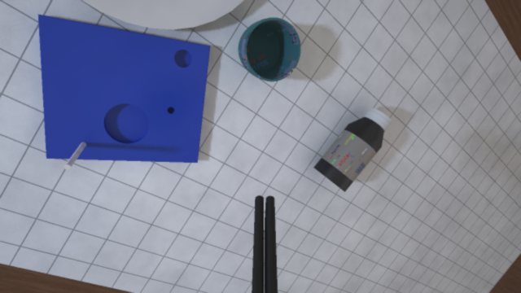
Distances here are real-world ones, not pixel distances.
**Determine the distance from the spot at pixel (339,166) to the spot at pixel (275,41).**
roughly 15 centimetres

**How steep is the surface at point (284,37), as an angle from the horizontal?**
roughly 82°

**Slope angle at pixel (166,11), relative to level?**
roughly 11°

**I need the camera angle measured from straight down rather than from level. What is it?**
roughly 28°

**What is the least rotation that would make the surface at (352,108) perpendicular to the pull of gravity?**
roughly 0°

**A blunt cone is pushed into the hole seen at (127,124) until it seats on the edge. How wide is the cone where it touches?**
roughly 4 centimetres

